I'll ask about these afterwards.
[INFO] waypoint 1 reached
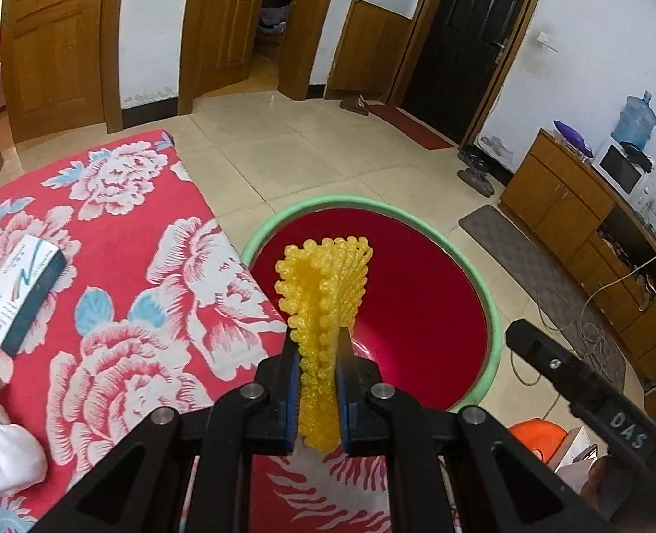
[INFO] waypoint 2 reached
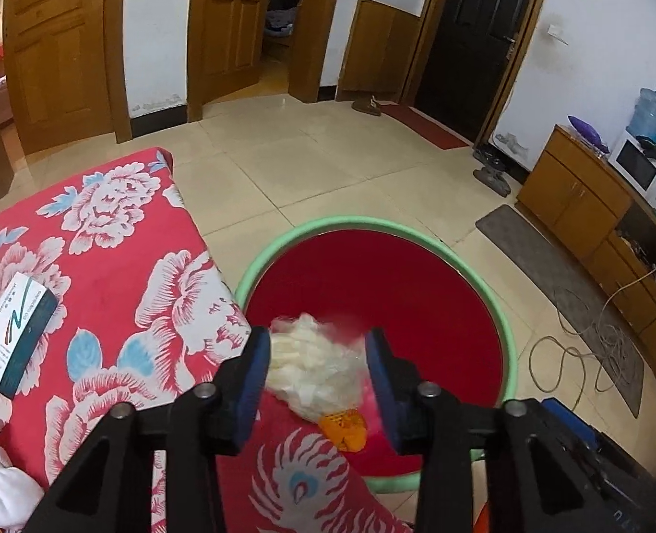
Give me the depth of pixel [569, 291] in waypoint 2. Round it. 1.1 metres
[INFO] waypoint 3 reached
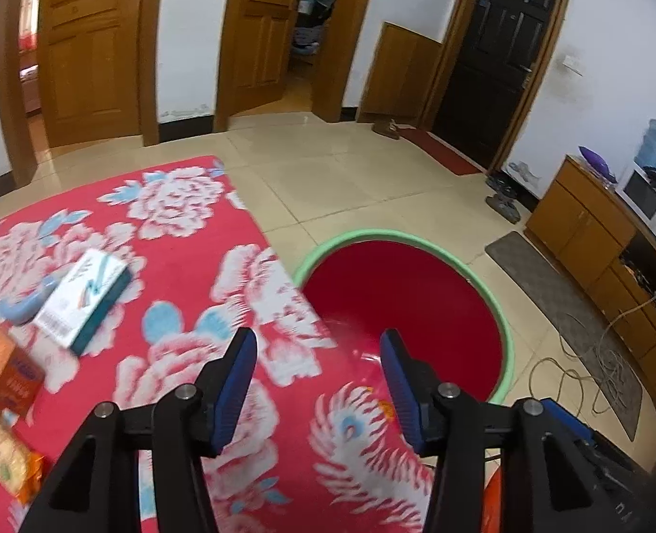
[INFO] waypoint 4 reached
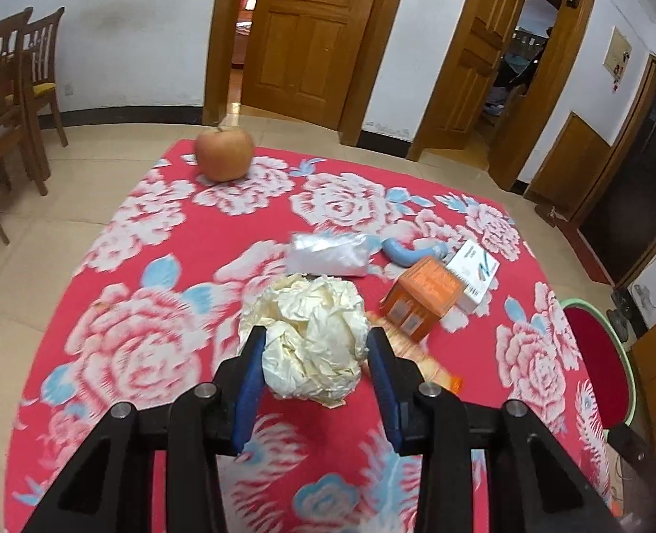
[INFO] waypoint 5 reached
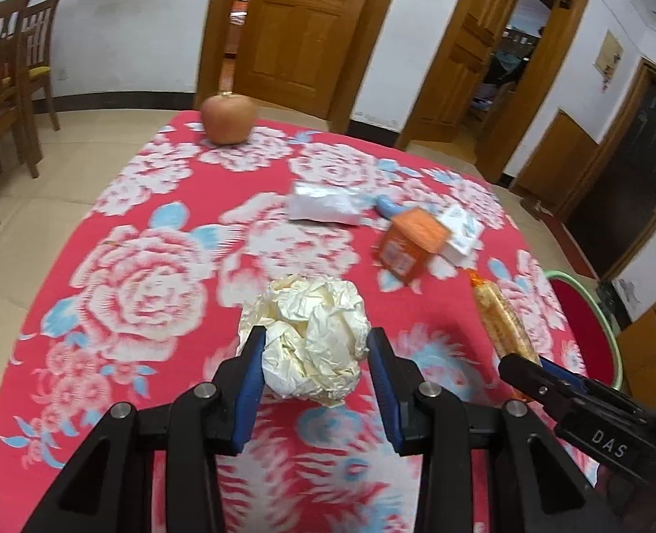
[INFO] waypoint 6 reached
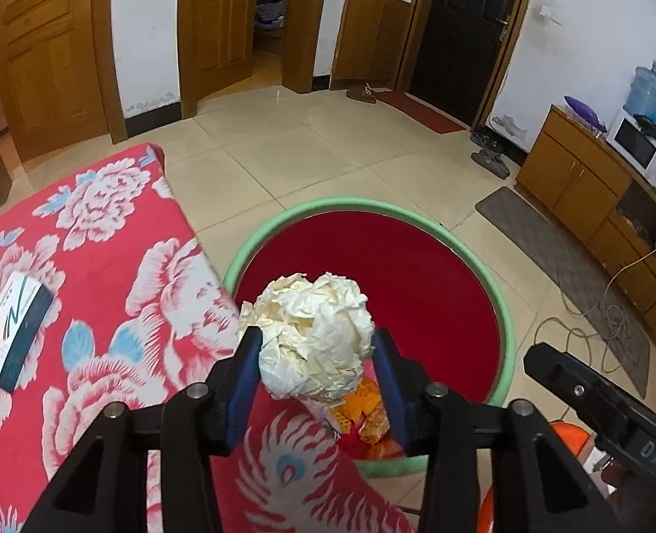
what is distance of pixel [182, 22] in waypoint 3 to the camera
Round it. 1.0 metres
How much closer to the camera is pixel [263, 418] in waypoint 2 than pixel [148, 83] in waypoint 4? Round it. 1.1 metres
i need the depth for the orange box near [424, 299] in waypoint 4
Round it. 0.2 metres
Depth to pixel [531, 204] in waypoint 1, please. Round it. 1.4 metres
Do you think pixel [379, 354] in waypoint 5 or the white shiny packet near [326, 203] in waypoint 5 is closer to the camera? pixel [379, 354] in waypoint 5
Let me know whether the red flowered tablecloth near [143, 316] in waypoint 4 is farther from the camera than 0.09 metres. yes
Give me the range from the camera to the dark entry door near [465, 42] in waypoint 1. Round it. 1.7 metres
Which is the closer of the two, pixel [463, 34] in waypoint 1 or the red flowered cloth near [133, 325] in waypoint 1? the red flowered cloth near [133, 325] in waypoint 1
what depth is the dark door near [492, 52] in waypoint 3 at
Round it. 1.7 metres
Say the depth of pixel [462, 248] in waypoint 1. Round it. 1.2 metres
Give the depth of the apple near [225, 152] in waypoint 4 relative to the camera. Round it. 0.3 metres
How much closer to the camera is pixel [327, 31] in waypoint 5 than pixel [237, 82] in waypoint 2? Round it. 0.5 metres
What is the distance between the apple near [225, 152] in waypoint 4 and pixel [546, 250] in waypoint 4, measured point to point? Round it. 2.0 metres
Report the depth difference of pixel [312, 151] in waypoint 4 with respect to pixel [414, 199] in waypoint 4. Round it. 1.2 metres
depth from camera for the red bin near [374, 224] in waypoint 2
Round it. 0.3 metres
